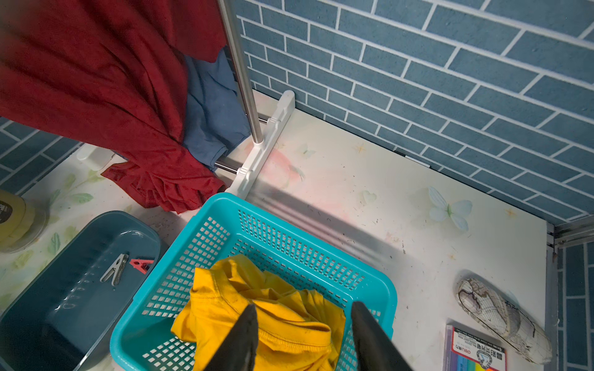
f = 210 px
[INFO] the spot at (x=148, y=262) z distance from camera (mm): 423
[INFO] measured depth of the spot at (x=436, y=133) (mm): 480
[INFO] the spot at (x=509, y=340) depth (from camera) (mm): 361
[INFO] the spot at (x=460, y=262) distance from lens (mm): 444
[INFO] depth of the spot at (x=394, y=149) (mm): 573
